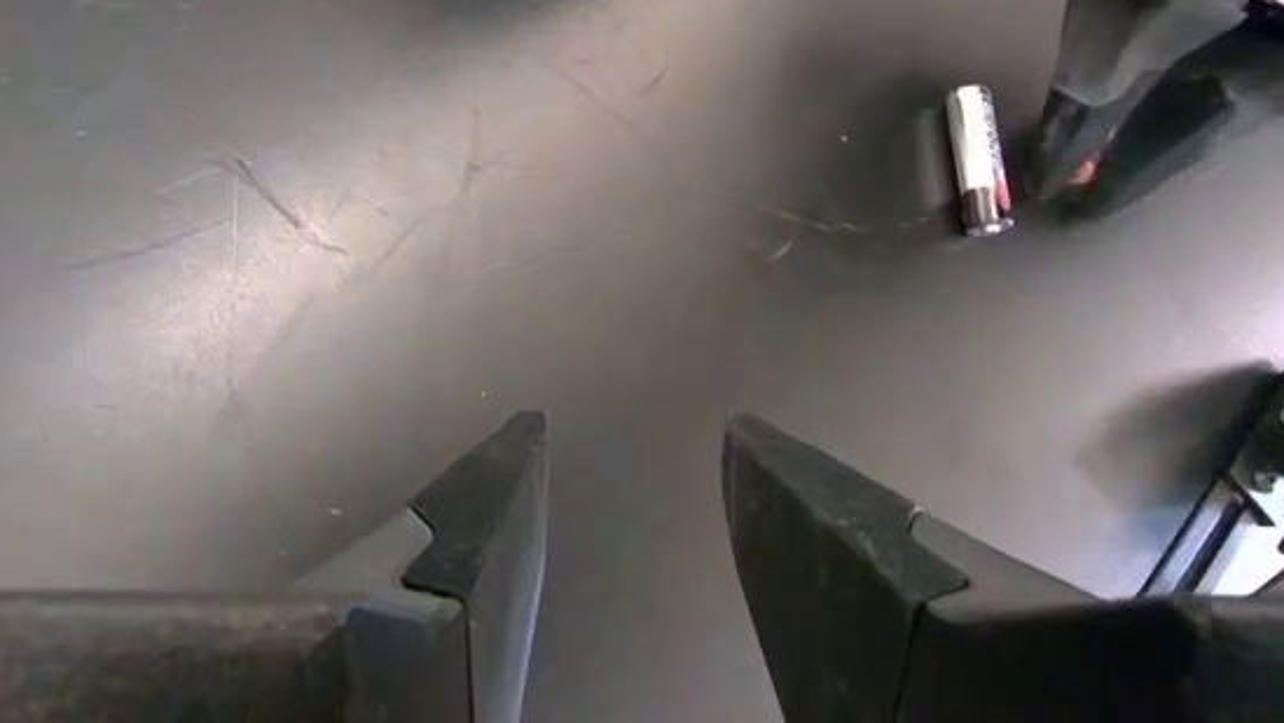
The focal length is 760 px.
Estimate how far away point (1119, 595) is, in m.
0.241
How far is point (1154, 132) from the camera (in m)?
0.253
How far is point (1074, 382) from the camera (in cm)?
25.3
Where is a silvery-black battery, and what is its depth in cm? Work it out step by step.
Location: (969, 104)
Endpoints: (968, 88), (990, 232)
Span in the image = √((990 - 968)² + (232 - 88)²) = 146 px
Physical span ≈ 5.1 cm
Depth = focal length × physical span / span in the image = 760 × 5.1 / 146 = 26.5 cm
